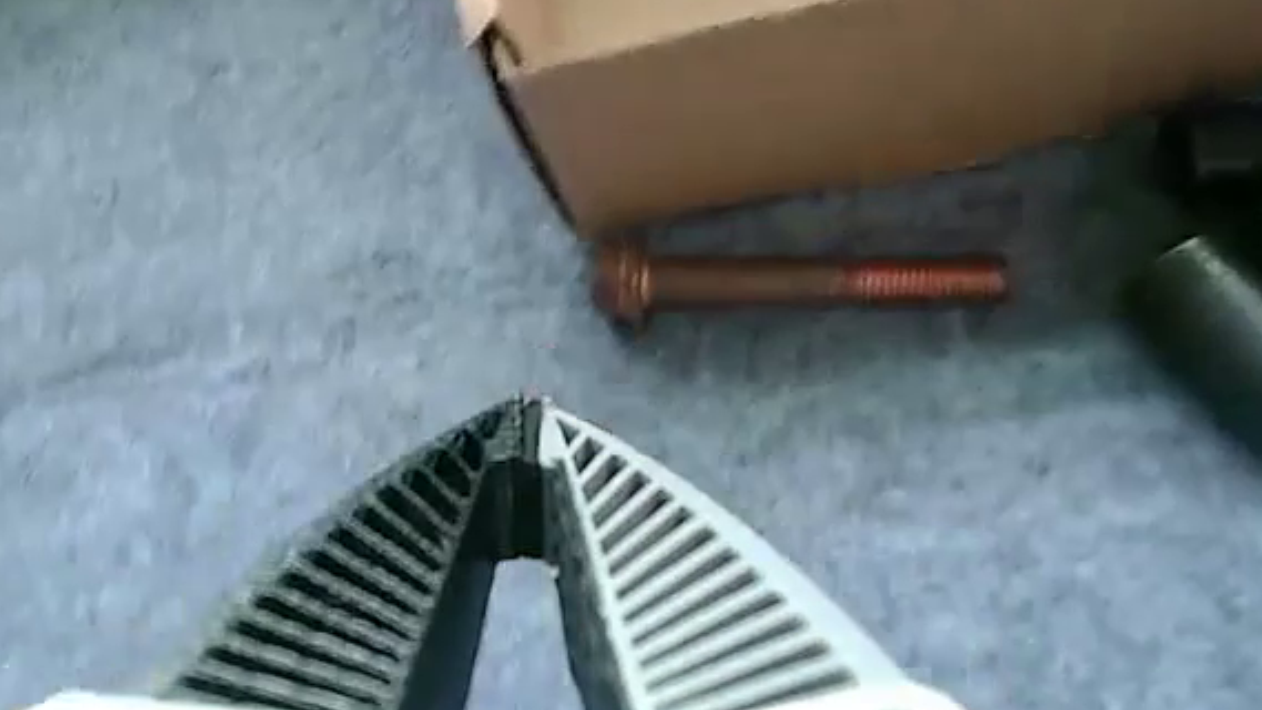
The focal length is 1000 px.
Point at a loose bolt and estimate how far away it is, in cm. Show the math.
Pixel: (797, 280)
Endpoints: (591, 281), (1008, 281)
Apparent size = 1008 - 591 = 417 px
Actual size ≈ 7.0 cm
Depth = focal length * actual size / apparent size = 1000 * 7.0 / 417 = 16.8 cm
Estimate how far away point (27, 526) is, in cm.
18.4
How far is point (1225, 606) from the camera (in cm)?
14.6
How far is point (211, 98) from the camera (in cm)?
21.6
